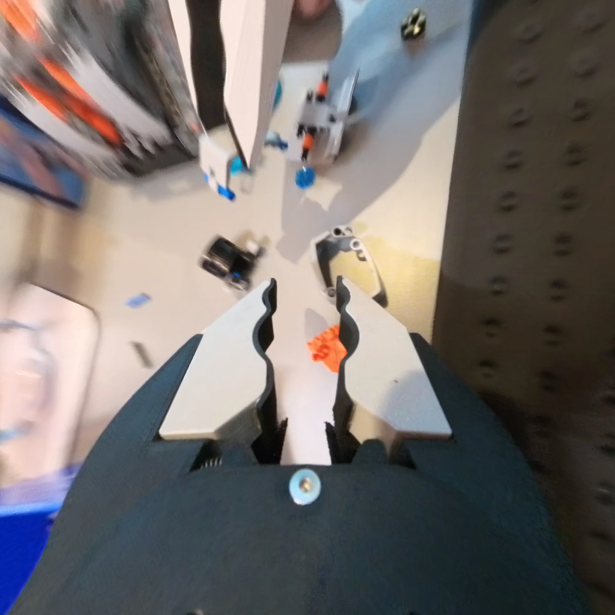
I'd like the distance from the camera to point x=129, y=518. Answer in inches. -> 1.8 in.
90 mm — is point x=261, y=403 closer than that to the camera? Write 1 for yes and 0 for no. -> 1
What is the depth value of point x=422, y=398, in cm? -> 7.0 cm.
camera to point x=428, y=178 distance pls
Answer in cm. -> 16.6 cm.
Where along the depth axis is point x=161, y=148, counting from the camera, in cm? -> 22.0 cm.
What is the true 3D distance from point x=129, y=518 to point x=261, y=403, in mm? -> 33 mm.
